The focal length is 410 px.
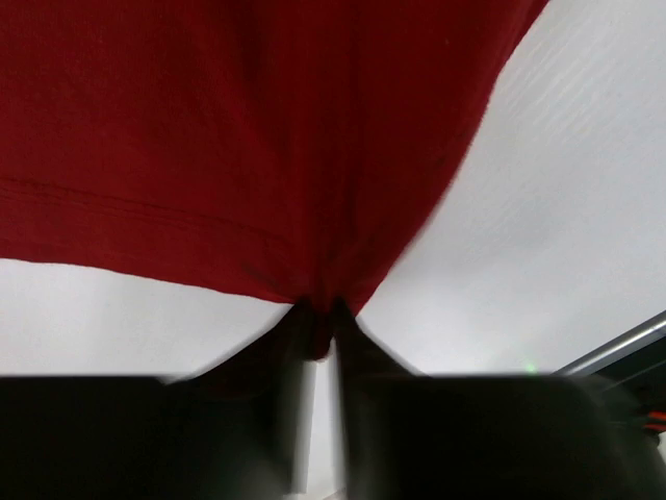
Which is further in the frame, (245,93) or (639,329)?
(639,329)

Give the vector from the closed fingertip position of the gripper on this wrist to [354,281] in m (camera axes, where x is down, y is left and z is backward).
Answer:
(-0.007, -0.013, -0.001)

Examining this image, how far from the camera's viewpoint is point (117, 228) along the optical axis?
0.460 ft

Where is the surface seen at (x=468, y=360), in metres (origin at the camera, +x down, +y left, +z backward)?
(0.051, -0.065, -0.197)

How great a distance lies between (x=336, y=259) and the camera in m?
0.144

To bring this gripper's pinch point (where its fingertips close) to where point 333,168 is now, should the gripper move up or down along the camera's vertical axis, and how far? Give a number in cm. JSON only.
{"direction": "up", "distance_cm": 4.2}

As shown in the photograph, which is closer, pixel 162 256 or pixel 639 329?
pixel 162 256

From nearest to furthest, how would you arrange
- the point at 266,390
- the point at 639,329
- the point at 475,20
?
the point at 266,390 → the point at 475,20 → the point at 639,329

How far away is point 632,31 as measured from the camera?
94 mm

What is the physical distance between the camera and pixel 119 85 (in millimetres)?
106

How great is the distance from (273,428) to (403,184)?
8.5 centimetres

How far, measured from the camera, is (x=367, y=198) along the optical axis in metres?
0.127

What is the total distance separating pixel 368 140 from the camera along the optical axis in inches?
4.49

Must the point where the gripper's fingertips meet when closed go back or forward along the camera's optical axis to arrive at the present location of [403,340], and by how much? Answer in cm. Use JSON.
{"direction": "forward", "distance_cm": 3.7}

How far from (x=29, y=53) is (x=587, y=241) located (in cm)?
17.4

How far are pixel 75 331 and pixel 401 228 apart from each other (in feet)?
0.524

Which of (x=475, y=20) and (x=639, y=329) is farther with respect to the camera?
(x=639, y=329)

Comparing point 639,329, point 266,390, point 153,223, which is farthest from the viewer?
point 639,329

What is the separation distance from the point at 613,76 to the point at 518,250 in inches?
2.42

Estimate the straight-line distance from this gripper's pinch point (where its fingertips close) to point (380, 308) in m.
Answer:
0.033

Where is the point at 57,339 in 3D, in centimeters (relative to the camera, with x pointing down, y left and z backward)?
(4.0, 13.4, -19.4)

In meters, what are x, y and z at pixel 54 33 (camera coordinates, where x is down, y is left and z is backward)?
(-0.053, 0.068, -0.097)

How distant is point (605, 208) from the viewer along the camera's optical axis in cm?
13.1

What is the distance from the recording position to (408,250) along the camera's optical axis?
14.6cm

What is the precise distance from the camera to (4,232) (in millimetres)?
142

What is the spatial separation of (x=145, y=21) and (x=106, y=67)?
1.7cm

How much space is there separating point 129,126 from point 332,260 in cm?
7.5
